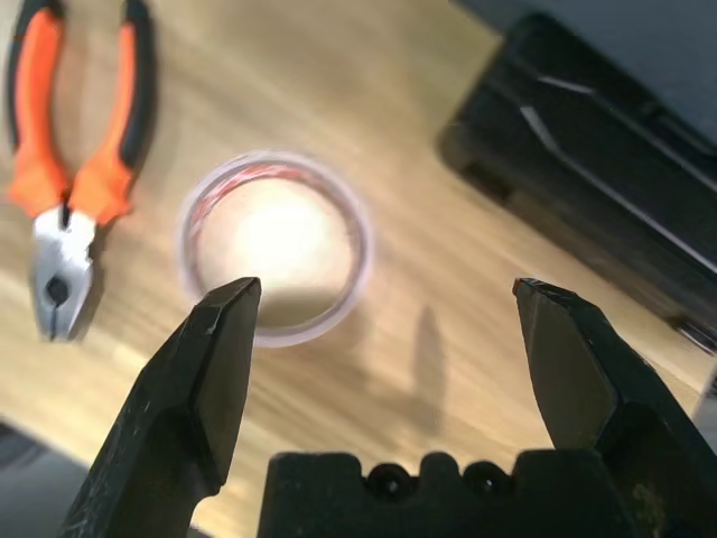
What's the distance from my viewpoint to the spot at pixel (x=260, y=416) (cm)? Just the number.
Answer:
20.6
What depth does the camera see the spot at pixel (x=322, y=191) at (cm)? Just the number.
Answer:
21.6
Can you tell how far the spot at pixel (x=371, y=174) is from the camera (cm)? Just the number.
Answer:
22.0
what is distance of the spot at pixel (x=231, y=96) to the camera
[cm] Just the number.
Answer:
21.2
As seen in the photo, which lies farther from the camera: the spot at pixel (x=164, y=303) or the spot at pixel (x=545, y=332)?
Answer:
spot at pixel (x=164, y=303)
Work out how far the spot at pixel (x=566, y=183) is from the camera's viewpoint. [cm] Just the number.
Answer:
20.3
